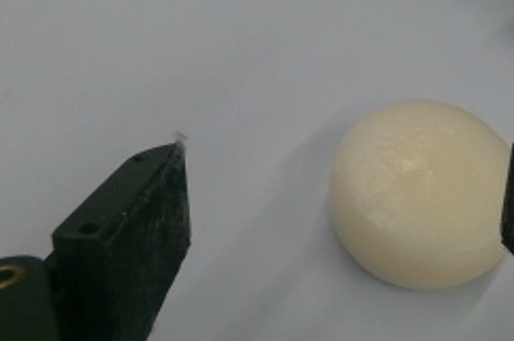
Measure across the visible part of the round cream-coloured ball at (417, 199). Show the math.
True span ≈ 6.6 cm
Edges: (412, 287), (424, 100)
Apparent span = √((424 - 412)² + (287 - 100)²) = 187 px
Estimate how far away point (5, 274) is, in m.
0.066
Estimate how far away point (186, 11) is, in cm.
24.1
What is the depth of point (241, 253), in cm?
17.0
